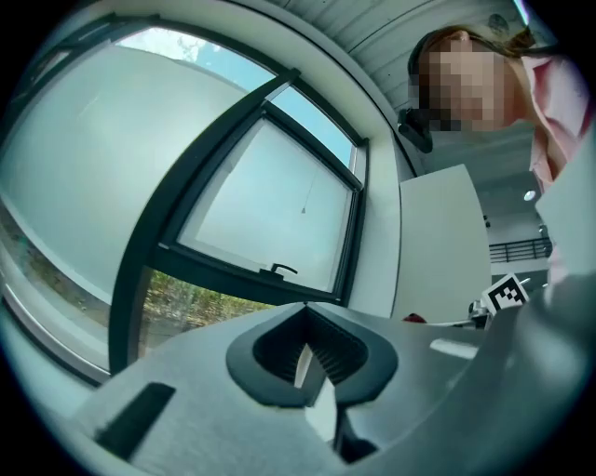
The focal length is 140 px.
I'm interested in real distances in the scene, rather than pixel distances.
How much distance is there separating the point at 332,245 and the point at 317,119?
3.524 feet

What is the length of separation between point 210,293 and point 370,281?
0.754 metres

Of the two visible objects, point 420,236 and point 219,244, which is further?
point 420,236

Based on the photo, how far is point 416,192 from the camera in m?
0.683

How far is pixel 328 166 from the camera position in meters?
0.838

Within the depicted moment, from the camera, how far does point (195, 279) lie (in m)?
0.379

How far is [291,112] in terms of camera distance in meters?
0.829

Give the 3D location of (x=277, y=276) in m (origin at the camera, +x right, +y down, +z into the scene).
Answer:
(-0.102, 0.179, 0.591)

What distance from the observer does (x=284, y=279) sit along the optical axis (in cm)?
64.8

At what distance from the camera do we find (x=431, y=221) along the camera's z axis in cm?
57.2

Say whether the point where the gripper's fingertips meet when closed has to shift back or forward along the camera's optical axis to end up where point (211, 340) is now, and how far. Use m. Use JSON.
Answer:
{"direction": "back", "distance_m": 0.055}

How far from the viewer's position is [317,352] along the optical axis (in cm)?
9.1

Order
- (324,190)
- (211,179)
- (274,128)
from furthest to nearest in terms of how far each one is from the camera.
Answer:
(324,190)
(274,128)
(211,179)

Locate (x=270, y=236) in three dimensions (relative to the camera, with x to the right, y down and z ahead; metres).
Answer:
(-0.141, 0.006, 0.633)

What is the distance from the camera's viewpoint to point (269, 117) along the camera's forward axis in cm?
60.7

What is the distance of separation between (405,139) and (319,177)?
4.042ft

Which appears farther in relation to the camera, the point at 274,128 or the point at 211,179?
the point at 274,128

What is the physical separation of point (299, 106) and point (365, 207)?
37.66 inches

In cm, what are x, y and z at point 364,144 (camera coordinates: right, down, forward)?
(62.9, -91.0, 119.7)

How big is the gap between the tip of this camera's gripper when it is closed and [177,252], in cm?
45.8

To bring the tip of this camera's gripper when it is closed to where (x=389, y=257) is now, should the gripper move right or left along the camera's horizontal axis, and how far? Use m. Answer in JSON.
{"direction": "right", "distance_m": 0.461}

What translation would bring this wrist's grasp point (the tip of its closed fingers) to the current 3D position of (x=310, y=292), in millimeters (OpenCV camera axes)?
(36, 223, 541)

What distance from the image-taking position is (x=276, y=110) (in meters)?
0.603

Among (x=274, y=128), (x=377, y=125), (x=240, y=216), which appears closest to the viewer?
(x=240, y=216)

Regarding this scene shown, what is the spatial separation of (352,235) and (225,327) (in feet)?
2.885

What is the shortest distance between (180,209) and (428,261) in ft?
3.318
